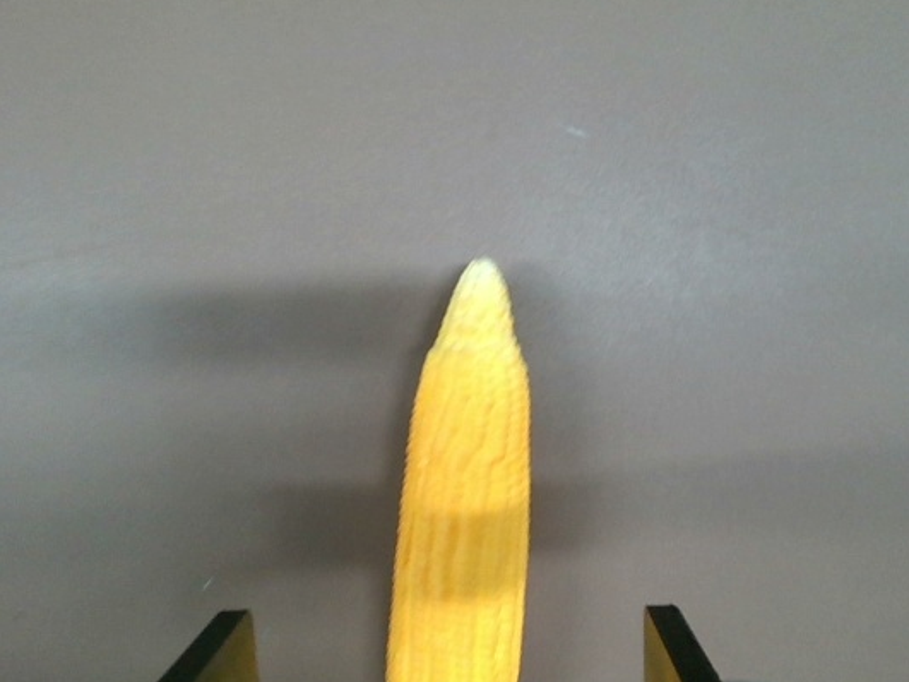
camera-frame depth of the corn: 9 inches
